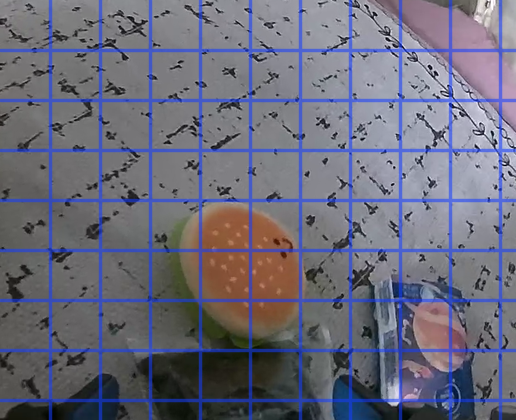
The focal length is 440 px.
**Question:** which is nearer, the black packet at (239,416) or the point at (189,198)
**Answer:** the black packet at (239,416)

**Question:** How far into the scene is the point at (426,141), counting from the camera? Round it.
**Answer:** 30 centimetres

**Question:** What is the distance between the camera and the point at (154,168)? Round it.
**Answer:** 21 centimetres

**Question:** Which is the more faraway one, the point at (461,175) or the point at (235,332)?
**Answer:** the point at (461,175)

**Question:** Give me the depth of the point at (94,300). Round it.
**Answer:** 16 centimetres

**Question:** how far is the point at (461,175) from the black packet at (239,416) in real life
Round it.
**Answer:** 25 centimetres

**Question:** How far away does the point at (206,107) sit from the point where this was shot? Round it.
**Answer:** 24 centimetres

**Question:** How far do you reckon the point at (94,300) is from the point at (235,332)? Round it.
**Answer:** 6 centimetres

